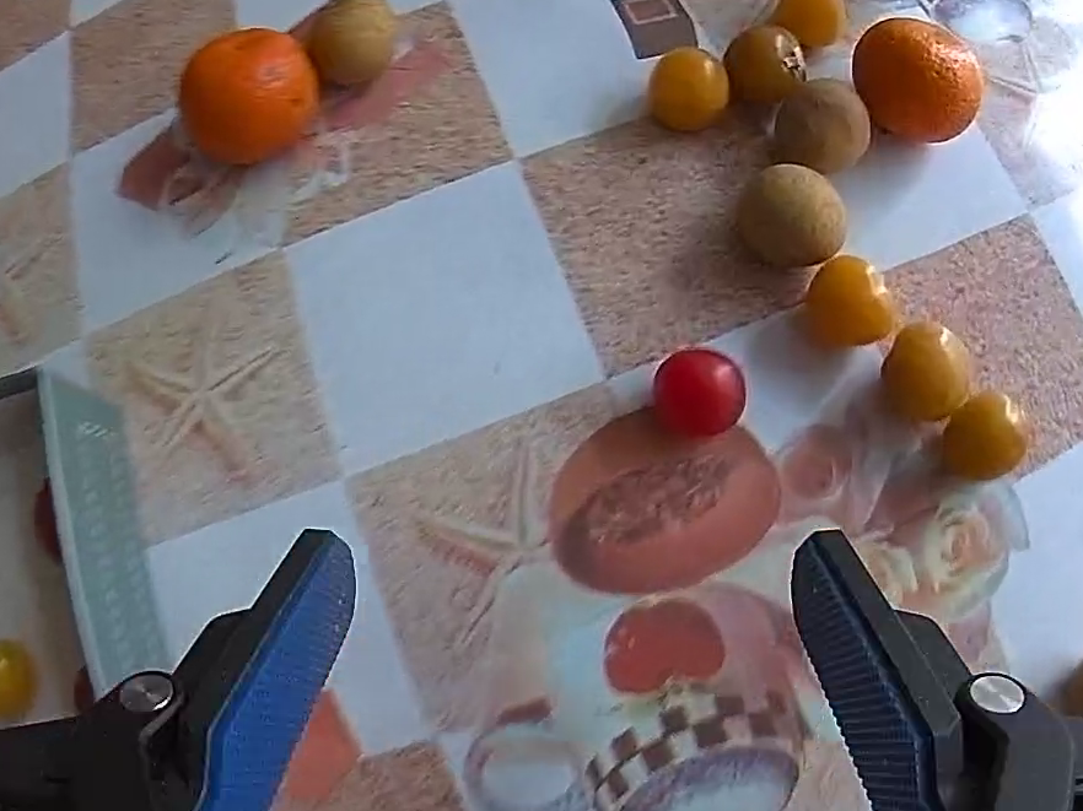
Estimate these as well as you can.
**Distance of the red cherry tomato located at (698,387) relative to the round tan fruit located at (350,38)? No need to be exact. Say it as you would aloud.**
One hundred twenty-seven millimetres.

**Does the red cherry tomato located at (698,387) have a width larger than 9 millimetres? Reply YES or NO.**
YES.

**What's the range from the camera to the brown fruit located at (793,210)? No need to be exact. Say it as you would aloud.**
One hundred sixty-five millimetres.

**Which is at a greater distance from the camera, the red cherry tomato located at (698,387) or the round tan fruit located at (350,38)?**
The round tan fruit.

